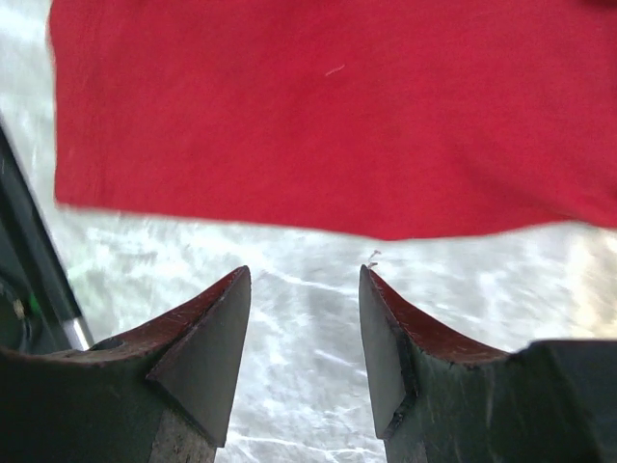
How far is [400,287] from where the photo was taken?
21.8cm

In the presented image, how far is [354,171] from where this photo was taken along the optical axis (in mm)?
196

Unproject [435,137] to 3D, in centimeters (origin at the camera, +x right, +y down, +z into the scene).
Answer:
(5.9, -4.6, 18.8)

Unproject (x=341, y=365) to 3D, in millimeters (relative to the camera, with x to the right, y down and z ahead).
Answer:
(16, 85, 237)

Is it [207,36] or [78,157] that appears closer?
[207,36]

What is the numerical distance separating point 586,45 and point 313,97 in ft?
0.41

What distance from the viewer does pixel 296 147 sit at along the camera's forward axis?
19.4 centimetres

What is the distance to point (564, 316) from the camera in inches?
8.65

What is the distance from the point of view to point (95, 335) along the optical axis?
9.36 inches

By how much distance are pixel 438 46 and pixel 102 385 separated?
0.18 metres

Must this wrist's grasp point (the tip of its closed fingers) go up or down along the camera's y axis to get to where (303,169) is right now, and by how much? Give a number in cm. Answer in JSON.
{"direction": "up", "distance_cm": 5.0}

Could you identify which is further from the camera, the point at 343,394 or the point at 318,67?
the point at 343,394

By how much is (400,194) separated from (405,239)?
0.03 metres

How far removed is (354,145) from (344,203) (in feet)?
0.10

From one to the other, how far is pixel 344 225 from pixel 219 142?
7.9cm

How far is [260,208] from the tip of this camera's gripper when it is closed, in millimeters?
68

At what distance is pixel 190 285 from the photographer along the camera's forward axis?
22.3 centimetres

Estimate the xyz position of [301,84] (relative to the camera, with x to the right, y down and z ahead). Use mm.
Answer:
(-7, -70, 184)

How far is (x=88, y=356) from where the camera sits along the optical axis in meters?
0.06

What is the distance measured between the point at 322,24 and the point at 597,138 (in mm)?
141

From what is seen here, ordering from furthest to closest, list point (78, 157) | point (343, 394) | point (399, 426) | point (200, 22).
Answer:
point (343, 394), point (78, 157), point (200, 22), point (399, 426)

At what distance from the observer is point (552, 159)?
0.18 m

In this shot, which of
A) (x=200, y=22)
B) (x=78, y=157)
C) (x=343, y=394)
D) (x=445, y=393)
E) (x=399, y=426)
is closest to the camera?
(x=445, y=393)

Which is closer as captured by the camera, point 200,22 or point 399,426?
point 399,426

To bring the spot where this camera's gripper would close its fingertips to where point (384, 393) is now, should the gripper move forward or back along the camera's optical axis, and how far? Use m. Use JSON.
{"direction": "back", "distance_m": 0.057}

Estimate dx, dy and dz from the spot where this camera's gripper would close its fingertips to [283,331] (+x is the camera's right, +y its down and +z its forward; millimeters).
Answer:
(-14, 43, 81)

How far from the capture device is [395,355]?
0.255 ft
